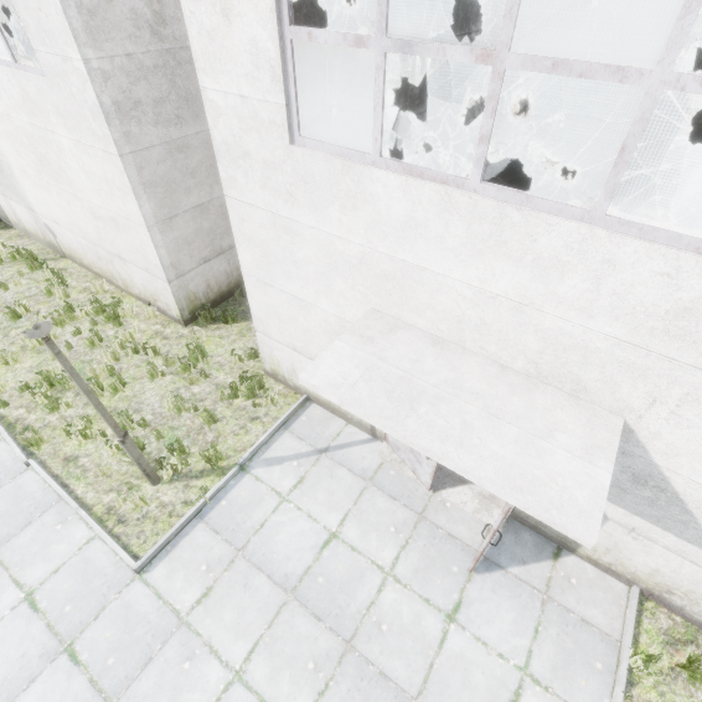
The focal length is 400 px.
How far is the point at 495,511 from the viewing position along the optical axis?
642 cm

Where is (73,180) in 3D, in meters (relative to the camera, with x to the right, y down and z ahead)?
(-5.82, -3.60, 8.50)

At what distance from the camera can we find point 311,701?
194 inches

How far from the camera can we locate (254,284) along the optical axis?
22.2ft

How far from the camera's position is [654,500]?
4.51m

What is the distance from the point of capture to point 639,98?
1408cm

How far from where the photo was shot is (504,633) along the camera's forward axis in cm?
536

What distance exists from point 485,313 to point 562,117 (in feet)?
54.1

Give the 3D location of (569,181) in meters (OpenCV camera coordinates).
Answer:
(9.13, -7.06, 15.89)

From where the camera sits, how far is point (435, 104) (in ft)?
31.0

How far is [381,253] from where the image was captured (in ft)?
15.5

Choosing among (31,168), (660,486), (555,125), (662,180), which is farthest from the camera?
(555,125)

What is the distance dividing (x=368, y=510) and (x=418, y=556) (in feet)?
3.31

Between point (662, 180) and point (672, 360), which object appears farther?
point (662, 180)

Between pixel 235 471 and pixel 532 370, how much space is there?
16.6 feet

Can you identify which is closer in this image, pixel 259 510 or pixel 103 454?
pixel 259 510

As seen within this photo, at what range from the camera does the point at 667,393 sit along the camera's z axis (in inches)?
144

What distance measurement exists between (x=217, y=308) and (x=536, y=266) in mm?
8308

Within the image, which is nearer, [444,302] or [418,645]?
[444,302]

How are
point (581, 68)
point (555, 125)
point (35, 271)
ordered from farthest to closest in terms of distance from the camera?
point (555, 125) > point (35, 271) > point (581, 68)

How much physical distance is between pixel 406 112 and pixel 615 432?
7.74 m

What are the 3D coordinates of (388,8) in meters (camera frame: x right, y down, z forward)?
(0.32, -2.88, 3.22)

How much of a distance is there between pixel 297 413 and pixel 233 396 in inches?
52.7
